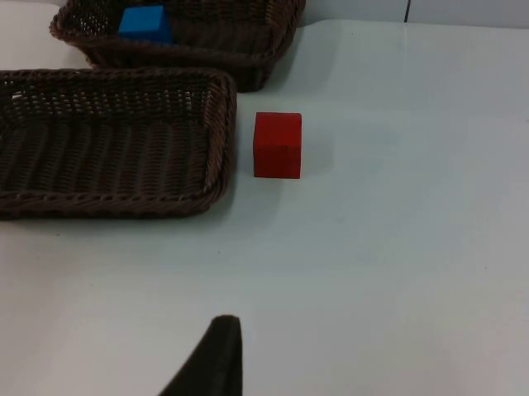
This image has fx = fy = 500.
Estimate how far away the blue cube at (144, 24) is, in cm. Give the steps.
Real size ≈ 5.7 cm
Opposite edges: (121, 24), (169, 24)
Size in the image = 169 - 121 = 48 px
Depth = focal length * real size / size in the image = 500 * 5.7 / 48 = 59.4 cm
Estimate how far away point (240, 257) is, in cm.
46.2
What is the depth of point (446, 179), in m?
0.52
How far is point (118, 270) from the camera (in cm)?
45.7
